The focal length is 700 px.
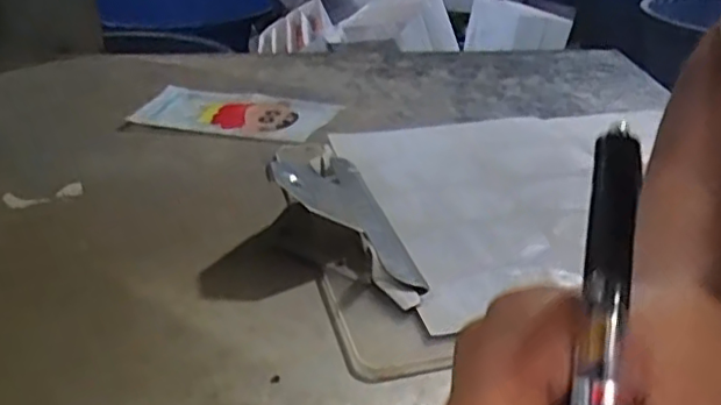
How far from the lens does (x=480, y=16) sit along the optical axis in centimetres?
162.5

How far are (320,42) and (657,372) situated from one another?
51.62 inches

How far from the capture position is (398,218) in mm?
382

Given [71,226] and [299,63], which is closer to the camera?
[71,226]

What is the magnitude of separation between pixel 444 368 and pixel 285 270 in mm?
97

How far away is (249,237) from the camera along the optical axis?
1.220 feet

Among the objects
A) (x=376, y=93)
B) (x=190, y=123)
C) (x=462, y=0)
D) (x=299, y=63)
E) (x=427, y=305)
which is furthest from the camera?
(x=462, y=0)

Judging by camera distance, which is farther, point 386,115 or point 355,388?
point 386,115

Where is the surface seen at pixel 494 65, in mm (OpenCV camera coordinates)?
(120, -122, 630)

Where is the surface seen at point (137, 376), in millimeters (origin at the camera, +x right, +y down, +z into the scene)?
(-87, 68, 275)

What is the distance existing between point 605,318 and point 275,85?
1.470ft

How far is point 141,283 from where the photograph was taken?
1.092 feet

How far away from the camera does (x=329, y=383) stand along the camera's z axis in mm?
274

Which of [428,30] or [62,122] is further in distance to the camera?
[428,30]

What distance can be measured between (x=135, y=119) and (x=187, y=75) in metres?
0.118

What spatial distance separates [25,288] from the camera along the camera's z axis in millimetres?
325

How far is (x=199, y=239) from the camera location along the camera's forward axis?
0.375 m

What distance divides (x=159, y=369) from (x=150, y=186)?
0.170 m

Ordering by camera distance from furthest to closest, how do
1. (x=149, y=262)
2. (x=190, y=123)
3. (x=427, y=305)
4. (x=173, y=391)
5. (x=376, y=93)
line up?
(x=376, y=93)
(x=190, y=123)
(x=149, y=262)
(x=427, y=305)
(x=173, y=391)

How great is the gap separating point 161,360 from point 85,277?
0.075 m

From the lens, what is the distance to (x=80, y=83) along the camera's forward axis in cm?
56.5

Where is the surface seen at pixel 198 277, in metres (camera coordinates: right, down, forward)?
(-0.078, 0.036, 0.337)

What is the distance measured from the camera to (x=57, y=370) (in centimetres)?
27.9
